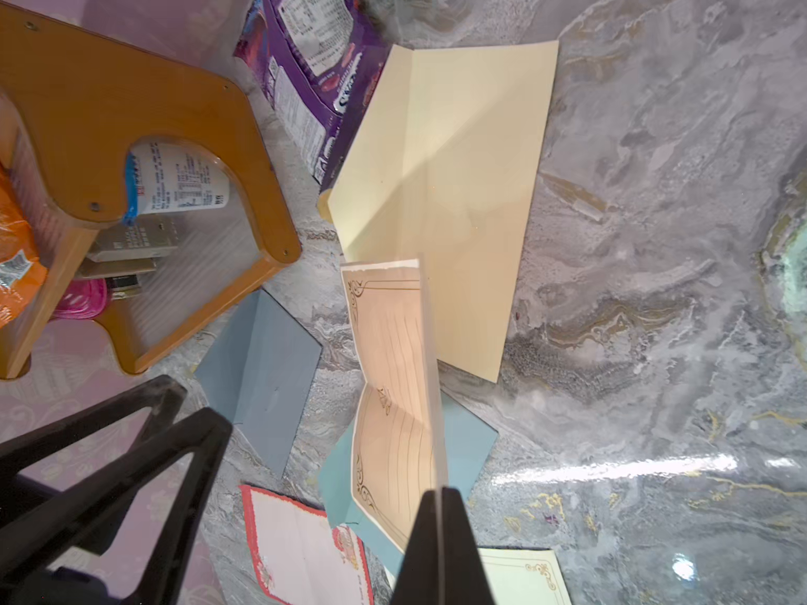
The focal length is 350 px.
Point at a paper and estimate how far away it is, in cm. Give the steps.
Pixel: (434, 185)
Opposite edges: (339, 177), (528, 212)
Size in the image = √((528 - 339)² + (212 - 177)²) = 192 px
Physical size ≈ 14.5 cm
Depth = focal length × physical size / size in the image = 350 × 14.5 / 192 = 26.4 cm
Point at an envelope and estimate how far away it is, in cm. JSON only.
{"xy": [469, 434], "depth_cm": 30.7}
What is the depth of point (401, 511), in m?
0.20
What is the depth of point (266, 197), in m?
0.36
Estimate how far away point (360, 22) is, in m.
0.26
